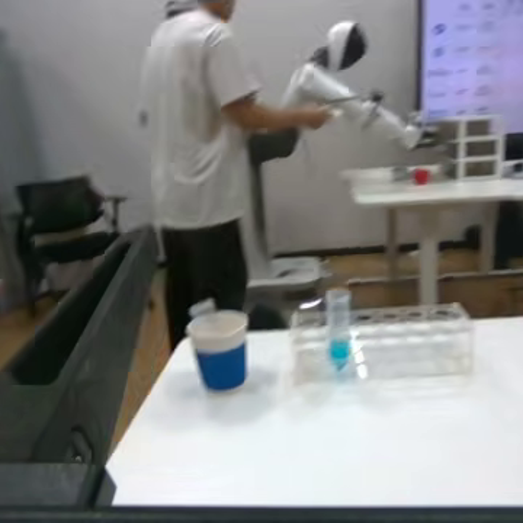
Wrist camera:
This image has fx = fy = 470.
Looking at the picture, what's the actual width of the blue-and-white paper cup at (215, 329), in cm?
6.2

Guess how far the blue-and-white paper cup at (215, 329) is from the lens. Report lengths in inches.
24.5

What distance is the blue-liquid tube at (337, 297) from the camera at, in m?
0.599

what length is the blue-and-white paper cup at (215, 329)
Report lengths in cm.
10.0

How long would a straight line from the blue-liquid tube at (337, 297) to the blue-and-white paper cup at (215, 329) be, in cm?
16.7

